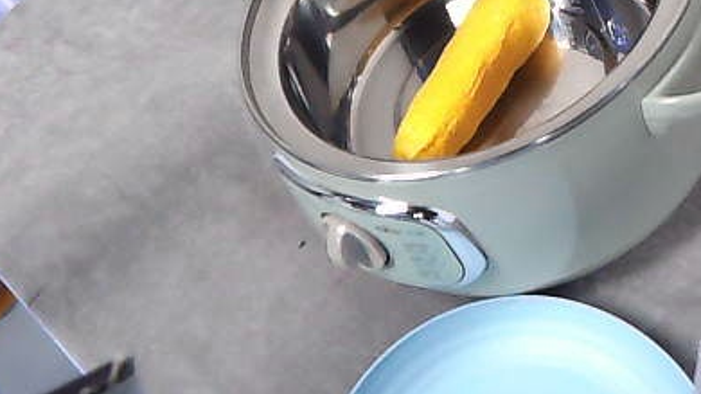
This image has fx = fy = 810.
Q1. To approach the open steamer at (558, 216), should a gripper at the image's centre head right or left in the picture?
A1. Right.

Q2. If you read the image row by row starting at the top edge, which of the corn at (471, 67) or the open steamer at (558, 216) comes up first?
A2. The corn.

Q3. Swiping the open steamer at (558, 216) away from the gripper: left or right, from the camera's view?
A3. Right.

